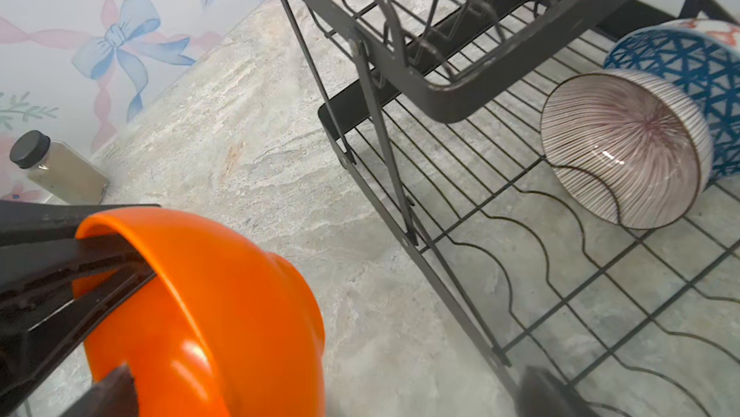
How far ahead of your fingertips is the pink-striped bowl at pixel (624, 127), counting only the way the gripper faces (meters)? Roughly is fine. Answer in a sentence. The remaining forward travel before the fingers are even with the pink-striped bowl at pixel (624, 127) is 0.23 meters.
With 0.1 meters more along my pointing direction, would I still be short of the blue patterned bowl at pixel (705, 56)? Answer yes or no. yes
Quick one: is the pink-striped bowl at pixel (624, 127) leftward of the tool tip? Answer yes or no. no
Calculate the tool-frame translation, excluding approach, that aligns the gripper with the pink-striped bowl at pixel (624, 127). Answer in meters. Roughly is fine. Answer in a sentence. The sideways and vertical offset from the gripper's axis to the pink-striped bowl at pixel (624, 127) is 0.24 meters to the right and 0.04 meters down.
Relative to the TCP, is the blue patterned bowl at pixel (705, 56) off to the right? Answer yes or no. yes
